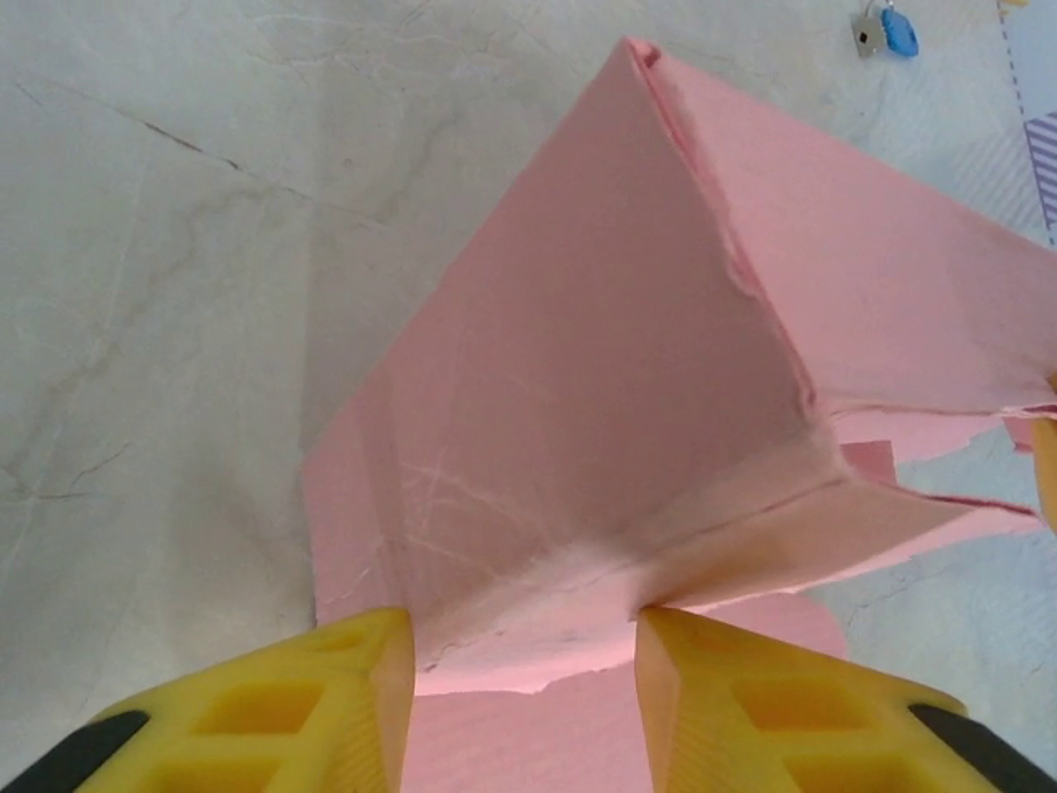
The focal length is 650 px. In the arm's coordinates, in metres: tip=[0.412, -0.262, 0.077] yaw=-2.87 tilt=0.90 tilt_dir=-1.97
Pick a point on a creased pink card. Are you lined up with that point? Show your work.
Creased pink card: at (706, 298)
Where the gripper would land if lowered vertically: (524, 644)
Error right in the image ~ -0.014 m, ignoring height (the point only appears right of the landing spot because of the viewpoint)
Error up in the image ~ 0.036 m
Image right, in the arm's axes = (cos(yaw), sin(yaw)) = (cos(-2.87), sin(-2.87)) = (-0.963, -0.268)
Image up, in the arm's axes = (-sin(yaw), cos(yaw)) = (0.268, -0.963)
Move = error right * image right + error up * image up = -0.014 * (-0.963, -0.268) + 0.036 * (0.268, -0.963) = (0.023, -0.031) m
Goal = tip + move = (0.412, -0.262) + (0.023, -0.031) = (0.435, -0.293) m
Distance to move = sqrt(0.023**2 + (-0.031)**2) = 0.039 m
Lined up (within 0.02 m)? 0.039 >= 0.02, so no
